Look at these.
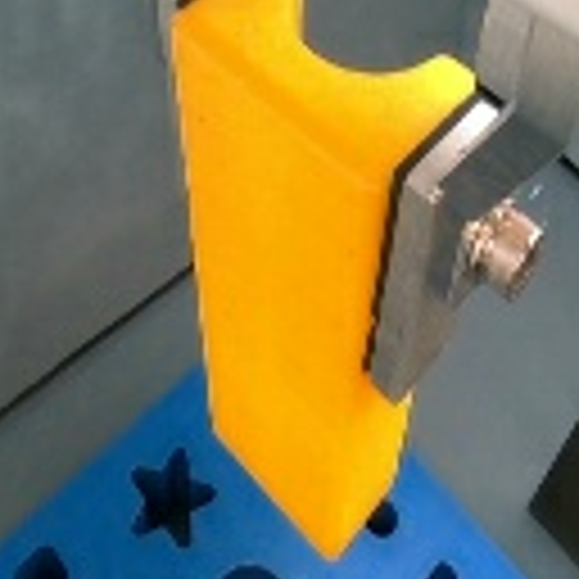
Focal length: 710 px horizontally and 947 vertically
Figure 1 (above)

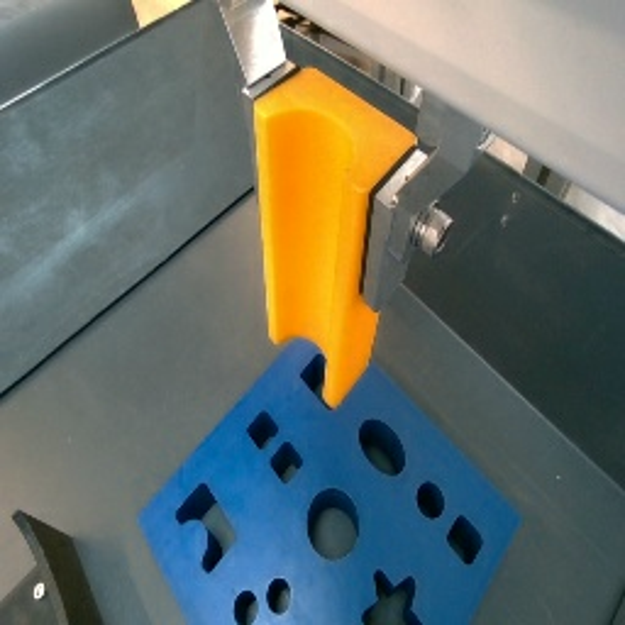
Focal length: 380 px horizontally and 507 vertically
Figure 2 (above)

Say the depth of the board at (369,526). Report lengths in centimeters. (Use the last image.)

30.7 centimeters

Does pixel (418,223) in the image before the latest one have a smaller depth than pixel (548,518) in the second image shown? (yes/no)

yes

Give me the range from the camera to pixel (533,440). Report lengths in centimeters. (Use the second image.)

37.7 centimeters

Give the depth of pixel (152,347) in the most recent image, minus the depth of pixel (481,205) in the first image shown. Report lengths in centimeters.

35.5 centimeters

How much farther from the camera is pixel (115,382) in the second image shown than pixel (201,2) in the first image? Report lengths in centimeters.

31.0 centimeters

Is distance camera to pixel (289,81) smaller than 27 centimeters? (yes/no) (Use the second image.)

yes

